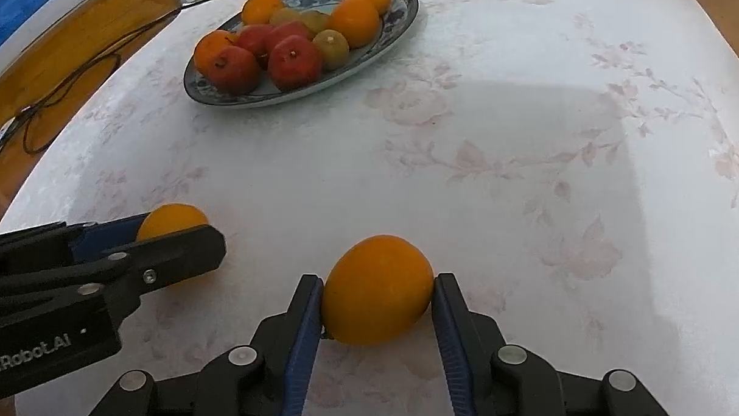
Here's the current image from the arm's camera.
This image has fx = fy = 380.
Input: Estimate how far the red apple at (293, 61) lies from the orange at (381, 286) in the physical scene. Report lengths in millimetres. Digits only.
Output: 132
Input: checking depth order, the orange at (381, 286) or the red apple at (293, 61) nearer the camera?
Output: orange
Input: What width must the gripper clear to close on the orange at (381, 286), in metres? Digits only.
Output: 0.039
